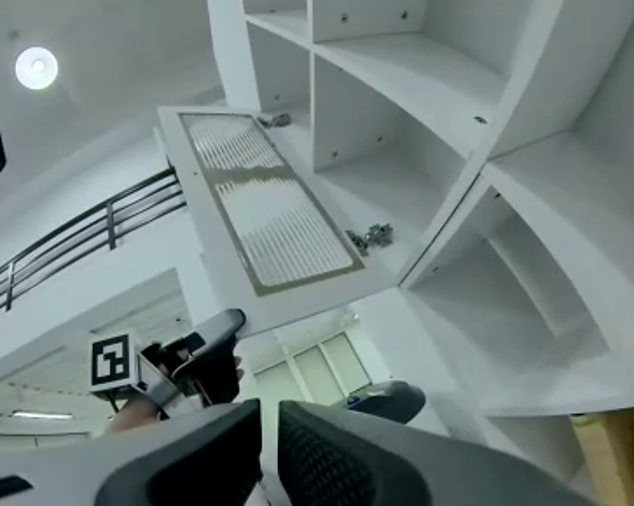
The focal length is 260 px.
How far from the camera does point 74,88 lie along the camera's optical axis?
2269 millimetres

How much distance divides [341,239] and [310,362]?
4948mm

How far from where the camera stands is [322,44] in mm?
367

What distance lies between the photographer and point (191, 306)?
1690 millimetres

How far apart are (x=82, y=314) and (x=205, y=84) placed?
3496mm

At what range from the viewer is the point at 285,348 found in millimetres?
4899

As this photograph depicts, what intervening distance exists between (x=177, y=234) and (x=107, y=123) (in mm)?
2691

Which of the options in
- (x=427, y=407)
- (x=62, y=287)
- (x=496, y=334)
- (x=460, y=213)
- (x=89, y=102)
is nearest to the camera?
(x=460, y=213)

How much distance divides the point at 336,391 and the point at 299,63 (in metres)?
5.19

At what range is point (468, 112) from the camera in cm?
27.7

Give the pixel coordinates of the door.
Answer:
[266,218]

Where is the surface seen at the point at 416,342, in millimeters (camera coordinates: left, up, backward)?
(-405, -351, -1012)

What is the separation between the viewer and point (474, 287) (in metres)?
0.47

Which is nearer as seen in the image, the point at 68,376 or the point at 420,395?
the point at 420,395

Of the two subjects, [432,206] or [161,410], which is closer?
[161,410]

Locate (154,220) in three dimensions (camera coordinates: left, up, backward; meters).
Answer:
(1.598, 0.346, -2.296)

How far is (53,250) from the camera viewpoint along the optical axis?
6.848 ft

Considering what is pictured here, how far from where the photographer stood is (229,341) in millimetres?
288
